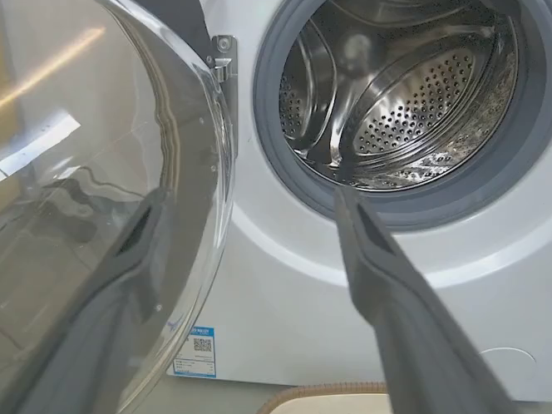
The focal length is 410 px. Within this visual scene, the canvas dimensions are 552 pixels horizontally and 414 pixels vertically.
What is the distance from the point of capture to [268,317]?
0.581 m

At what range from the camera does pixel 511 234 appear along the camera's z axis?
513 millimetres

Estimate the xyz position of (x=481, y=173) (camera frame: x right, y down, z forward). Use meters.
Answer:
(0.248, -0.041, 0.497)

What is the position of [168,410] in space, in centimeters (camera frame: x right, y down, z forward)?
(-16.8, 31.3, 64.1)

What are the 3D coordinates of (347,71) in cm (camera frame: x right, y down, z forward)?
(13.8, -26.8, 79.1)

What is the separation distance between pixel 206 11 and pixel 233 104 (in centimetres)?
10.0

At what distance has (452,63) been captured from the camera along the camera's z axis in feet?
2.544

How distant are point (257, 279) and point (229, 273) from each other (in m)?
0.038

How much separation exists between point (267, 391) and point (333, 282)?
0.807 ft

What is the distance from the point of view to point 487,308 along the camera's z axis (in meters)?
0.551

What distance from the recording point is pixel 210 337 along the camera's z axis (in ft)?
1.994

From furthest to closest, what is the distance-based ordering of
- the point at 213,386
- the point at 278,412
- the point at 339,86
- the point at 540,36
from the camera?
the point at 339,86 → the point at 213,386 → the point at 278,412 → the point at 540,36

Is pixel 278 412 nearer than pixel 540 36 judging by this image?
No

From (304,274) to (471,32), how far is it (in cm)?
55.5

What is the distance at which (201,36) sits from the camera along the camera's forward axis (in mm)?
347

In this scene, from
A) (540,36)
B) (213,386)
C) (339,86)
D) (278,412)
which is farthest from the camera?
(339,86)

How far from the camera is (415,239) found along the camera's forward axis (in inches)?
20.68

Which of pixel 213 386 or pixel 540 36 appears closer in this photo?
pixel 540 36

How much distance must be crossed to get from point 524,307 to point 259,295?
349mm

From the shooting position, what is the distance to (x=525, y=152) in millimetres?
463

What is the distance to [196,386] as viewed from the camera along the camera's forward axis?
2.214ft

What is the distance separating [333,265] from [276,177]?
0.146 metres

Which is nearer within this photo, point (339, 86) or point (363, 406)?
point (363, 406)
